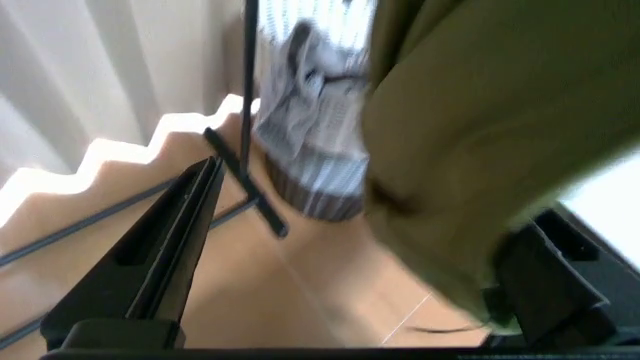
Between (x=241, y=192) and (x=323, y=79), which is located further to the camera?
(x=241, y=192)

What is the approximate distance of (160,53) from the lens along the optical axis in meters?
0.69

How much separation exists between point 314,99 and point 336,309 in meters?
0.55

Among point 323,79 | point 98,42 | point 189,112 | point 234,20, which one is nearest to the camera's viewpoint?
point 323,79

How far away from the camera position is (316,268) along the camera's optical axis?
83.9 centimetres

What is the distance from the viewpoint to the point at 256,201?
2.994ft

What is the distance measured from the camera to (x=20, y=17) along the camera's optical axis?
1.679ft

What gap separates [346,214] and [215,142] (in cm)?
44.0

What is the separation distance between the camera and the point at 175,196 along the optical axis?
0.545 feet

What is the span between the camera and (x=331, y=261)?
85.6 centimetres

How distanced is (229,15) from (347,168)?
421 mm

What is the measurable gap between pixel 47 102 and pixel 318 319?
736 mm

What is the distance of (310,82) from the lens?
483 millimetres

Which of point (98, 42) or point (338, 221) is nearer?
point (98, 42)

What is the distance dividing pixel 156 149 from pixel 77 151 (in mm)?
190

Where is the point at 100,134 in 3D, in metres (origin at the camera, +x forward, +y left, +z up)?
(0.763, 0.503, 0.103)

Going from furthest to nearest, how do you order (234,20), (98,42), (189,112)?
1. (189,112)
2. (234,20)
3. (98,42)

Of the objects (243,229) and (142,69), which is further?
(243,229)

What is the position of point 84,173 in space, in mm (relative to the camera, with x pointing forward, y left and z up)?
(825, 585, 12)

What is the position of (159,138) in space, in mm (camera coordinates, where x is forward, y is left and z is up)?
(875, 417, 107)

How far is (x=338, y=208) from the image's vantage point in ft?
2.62

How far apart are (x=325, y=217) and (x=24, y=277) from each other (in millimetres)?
692

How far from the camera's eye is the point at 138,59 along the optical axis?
2.188 feet
